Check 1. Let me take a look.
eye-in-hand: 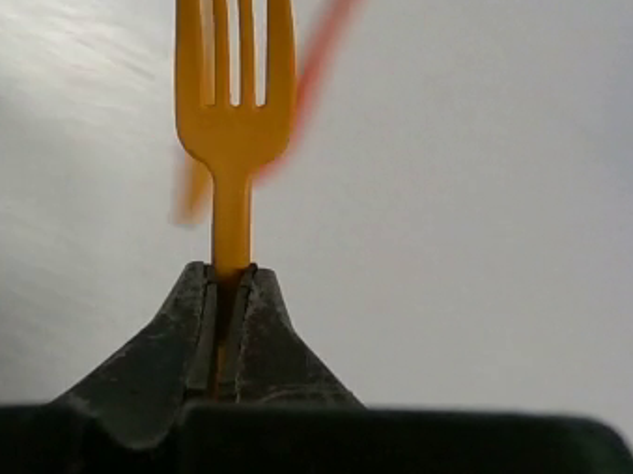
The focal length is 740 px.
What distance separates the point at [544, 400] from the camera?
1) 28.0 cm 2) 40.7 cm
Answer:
2) 40.7 cm
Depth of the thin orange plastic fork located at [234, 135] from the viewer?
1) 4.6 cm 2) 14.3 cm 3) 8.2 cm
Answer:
2) 14.3 cm
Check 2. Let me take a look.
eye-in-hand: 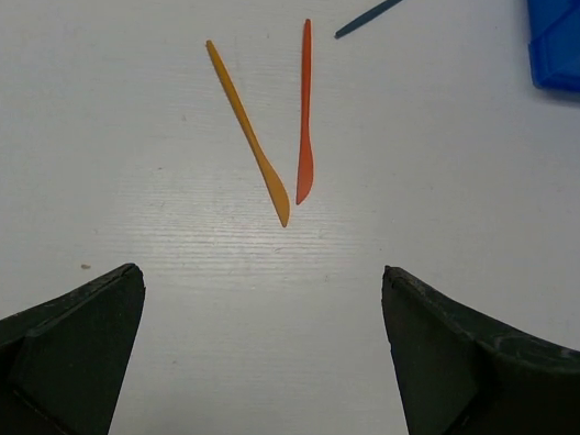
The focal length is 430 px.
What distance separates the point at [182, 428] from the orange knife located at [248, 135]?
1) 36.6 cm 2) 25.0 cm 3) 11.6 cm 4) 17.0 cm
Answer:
2) 25.0 cm
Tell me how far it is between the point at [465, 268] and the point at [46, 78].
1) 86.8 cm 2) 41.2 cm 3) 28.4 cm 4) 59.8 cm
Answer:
2) 41.2 cm
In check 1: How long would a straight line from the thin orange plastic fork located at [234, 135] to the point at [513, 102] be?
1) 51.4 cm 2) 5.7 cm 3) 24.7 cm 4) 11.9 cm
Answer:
3) 24.7 cm
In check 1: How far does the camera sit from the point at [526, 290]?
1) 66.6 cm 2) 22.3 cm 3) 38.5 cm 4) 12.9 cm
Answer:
3) 38.5 cm
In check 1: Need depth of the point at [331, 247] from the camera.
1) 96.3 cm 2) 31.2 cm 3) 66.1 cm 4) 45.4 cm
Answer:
2) 31.2 cm
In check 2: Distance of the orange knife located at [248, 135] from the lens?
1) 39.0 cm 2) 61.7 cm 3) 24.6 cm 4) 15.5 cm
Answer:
1) 39.0 cm
